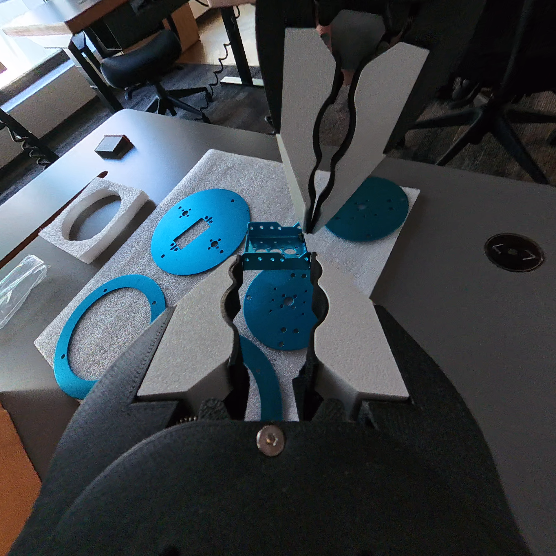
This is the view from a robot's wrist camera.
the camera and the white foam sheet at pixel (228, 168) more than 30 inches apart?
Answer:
No
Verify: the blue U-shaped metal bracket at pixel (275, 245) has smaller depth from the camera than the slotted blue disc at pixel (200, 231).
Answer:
Yes
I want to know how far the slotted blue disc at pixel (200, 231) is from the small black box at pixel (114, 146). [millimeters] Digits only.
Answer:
291
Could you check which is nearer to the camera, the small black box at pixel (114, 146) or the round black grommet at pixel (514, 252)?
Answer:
round black grommet
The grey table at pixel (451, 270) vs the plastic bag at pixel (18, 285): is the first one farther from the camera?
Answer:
No
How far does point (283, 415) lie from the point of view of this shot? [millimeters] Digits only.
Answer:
159
